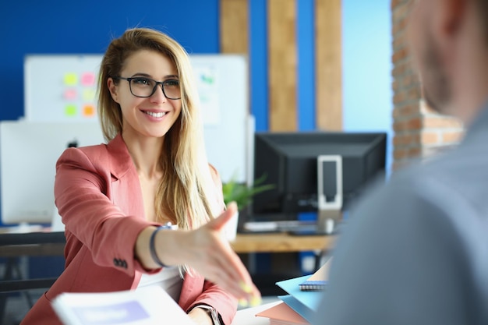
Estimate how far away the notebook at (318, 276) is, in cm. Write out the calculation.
Opposite edges: (299, 288), (331, 260)
True size ≈ 8.3 cm
Size in the image = sqrt((331 - 299)^2 + (288 - 260)^2) = 43 px
Focal length ≈ 520 px
Depth = focal length * true size / size in the image = 520 * 8.3 / 43 = 100.4 cm
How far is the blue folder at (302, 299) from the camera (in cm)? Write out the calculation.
Opposite edges: (276, 282), (315, 314)
True size ≈ 9.7 cm
Size in the image = sqrt((315 - 276)^2 + (314 - 282)^2) = 50 px
Depth = focal length * true size / size in the image = 520 * 9.7 / 50 = 100.9 cm
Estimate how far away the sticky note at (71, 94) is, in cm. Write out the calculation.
Opposite edges: (63, 94), (77, 94)
True size ≈ 12.2 cm
Size in the image = 77 - 63 = 14 px
Depth = focal length * true size / size in the image = 520 * 12.2 / 14 = 453.1 cm
